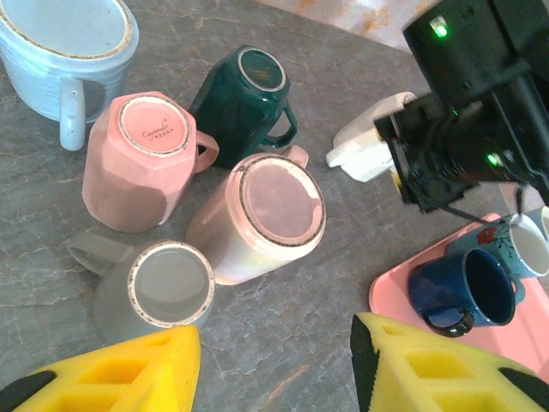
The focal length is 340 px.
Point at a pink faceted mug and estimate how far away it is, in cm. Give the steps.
Location: (141, 154)
Edges: (93, 126), (180, 196)
Size in the image = √((180 − 93)² + (196 − 126)²) = 112 px
Real size ≈ 7.6 cm
Depth = focal length × real size / size in the image = 340 × 7.6 / 112 = 23.1 cm
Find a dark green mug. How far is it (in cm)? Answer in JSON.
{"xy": [249, 94], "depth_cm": 28.4}
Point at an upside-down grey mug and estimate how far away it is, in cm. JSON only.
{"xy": [163, 287], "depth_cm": 20.1}
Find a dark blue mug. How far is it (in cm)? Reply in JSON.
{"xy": [467, 292], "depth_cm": 35.7}
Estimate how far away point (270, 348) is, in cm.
32.4
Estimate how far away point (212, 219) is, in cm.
25.9
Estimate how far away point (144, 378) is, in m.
0.062
